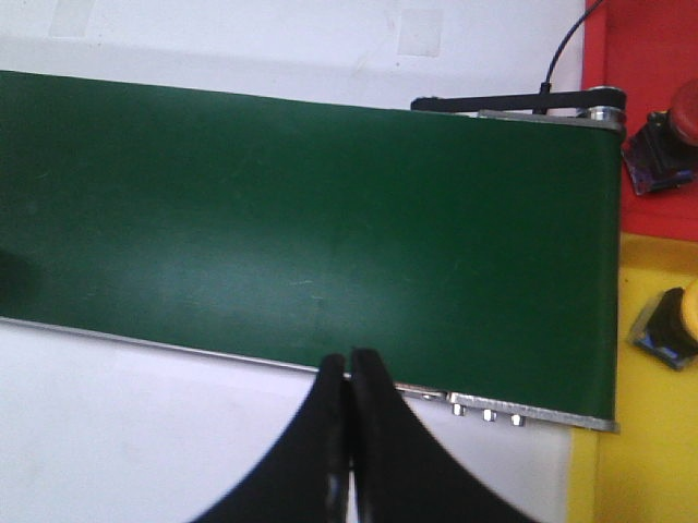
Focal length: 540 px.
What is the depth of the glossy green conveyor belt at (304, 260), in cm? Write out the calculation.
Real span ≈ 14.6 cm
Opposite edges: (295, 361), (320, 104)
Span in pixels = sqrt((320 - 295)^2 + (361 - 104)^2) = 258 px
Distance = focal length * real span / span in pixels = 540 * 14.6 / 258 = 30.6 cm
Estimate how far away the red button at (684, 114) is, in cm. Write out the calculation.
Real span ≈ 3.0 cm
Opposite edges: (684, 84), (684, 141)
Span in pixels = 141 - 84 = 57 px
Distance = focal length * real span / span in pixels = 540 * 3.0 / 57 = 28.4 cm
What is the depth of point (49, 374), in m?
0.355
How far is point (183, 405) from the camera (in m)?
0.341
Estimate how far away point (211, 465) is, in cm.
32.9
